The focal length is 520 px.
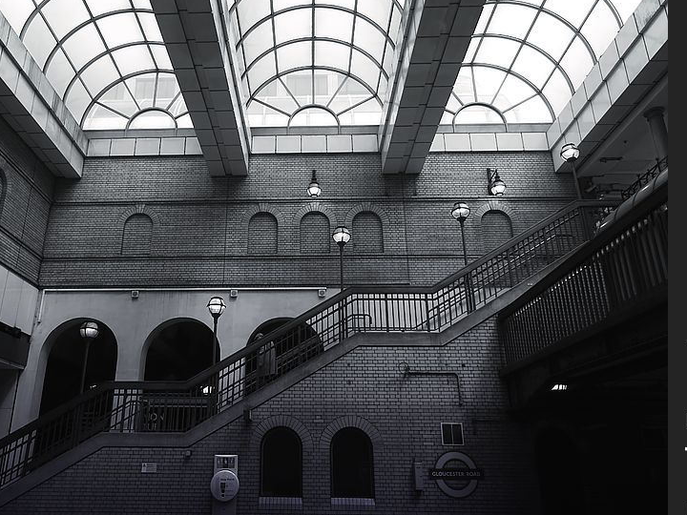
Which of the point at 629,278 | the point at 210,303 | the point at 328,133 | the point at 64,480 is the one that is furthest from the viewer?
the point at 328,133

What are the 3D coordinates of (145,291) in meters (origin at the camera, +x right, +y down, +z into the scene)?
(-6.19, 1.06, 15.84)

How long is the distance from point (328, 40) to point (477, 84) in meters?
5.48

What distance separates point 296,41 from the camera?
16.5 meters

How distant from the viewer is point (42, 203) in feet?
53.8

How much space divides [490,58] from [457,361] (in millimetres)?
11253

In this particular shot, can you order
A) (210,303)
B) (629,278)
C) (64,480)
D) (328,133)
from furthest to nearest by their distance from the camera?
(328,133) → (210,303) → (64,480) → (629,278)

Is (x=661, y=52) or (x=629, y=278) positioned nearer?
(x=629, y=278)

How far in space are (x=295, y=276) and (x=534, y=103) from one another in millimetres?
10363

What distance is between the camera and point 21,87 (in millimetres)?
13778

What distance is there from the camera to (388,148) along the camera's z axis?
1630 cm

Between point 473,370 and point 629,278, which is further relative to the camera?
point 473,370

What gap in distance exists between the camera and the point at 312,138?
18166mm

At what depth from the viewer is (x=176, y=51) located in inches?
468

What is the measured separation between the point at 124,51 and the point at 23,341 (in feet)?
30.9

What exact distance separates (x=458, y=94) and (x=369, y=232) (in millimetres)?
5951

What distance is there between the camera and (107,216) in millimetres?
16956

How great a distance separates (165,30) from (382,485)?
1058 centimetres

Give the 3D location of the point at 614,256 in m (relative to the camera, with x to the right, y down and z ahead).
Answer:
(3.56, -0.02, 6.98)

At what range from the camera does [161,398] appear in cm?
1048

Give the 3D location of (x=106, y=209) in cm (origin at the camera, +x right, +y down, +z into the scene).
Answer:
(-799, -162, 1705)

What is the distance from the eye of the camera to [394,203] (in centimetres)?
1746

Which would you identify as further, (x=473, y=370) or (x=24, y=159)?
(x=24, y=159)
